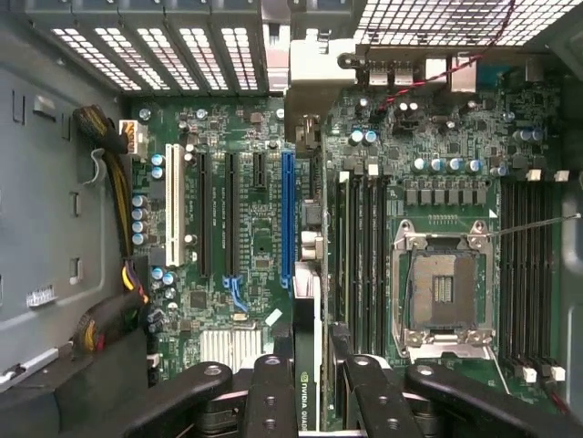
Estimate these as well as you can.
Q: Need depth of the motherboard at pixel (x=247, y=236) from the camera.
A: 10.5 in or so.
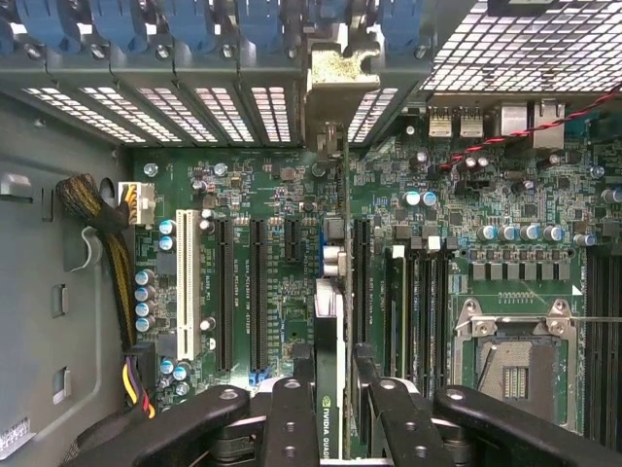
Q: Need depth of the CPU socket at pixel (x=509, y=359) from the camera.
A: 9.1 in or so.
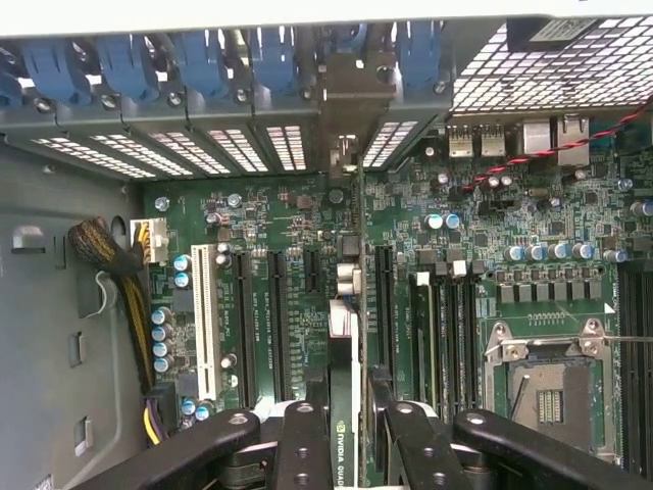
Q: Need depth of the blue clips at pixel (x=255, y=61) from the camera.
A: 4.3 in or so.
